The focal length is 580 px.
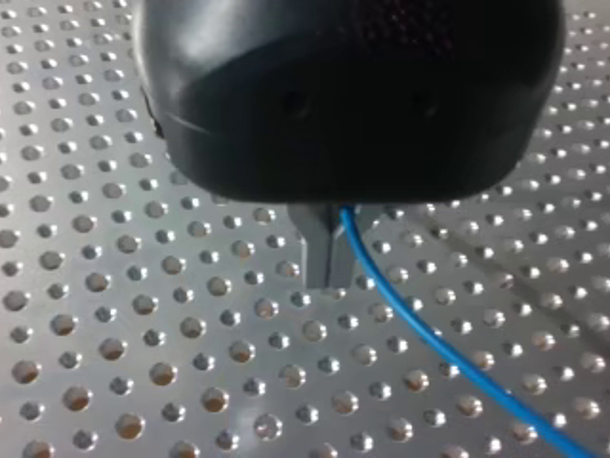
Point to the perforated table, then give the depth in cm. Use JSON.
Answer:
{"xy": [65, 287], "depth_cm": 21.2}

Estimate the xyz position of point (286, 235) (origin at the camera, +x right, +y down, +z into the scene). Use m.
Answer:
(-0.008, 0.003, 0.241)

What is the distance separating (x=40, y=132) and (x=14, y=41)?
2.60 inches

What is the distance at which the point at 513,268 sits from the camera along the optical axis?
0.813 ft

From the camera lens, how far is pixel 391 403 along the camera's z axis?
204mm

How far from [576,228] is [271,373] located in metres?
0.16

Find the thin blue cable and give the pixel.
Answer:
(406, 319)

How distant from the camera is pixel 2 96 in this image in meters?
0.26

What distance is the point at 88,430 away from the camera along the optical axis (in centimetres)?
18.3

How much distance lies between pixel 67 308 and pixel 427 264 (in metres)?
0.14

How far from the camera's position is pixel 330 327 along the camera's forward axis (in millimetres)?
218

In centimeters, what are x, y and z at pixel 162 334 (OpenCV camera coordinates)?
(-5.1, 3.8, 20.6)

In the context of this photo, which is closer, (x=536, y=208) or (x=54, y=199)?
(x=54, y=199)

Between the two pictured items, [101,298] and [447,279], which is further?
[447,279]

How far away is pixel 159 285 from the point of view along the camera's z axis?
0.714 ft

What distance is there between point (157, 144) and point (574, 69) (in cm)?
23.9

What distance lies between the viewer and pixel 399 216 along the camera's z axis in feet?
0.84

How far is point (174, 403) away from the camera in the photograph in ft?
0.63
